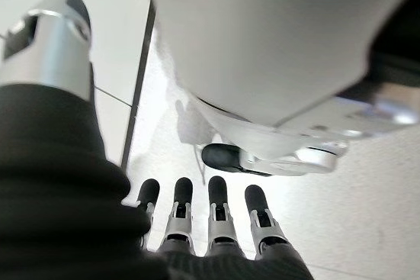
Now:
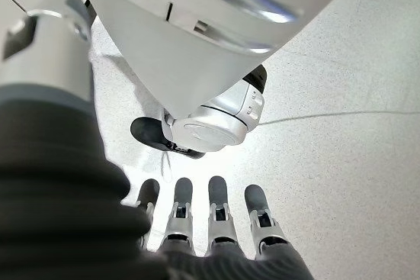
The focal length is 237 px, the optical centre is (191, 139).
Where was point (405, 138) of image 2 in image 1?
out of view
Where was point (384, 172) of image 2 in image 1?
out of view
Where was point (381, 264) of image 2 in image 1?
out of view
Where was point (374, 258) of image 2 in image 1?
out of view
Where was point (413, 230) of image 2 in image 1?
out of view
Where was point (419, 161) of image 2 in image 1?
out of view
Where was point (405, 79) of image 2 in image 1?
out of view
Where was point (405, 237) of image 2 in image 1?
out of view
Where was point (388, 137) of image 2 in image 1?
out of view
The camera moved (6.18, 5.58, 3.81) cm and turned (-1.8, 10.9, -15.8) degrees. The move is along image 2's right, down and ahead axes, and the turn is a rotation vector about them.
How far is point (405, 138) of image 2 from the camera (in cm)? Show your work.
Same point in image 1: out of view, so can't triangulate
Estimated depth ~ 62.7 cm
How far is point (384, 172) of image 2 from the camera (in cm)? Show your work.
Same point in image 1: out of view, so can't triangulate
Estimated depth ~ 61.7 cm
